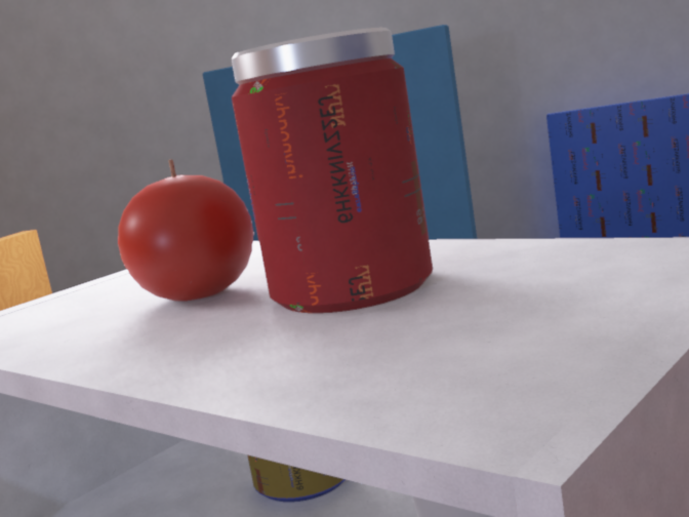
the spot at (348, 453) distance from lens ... 245 mm
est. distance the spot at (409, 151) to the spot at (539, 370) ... 151 mm
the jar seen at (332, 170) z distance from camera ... 368 mm
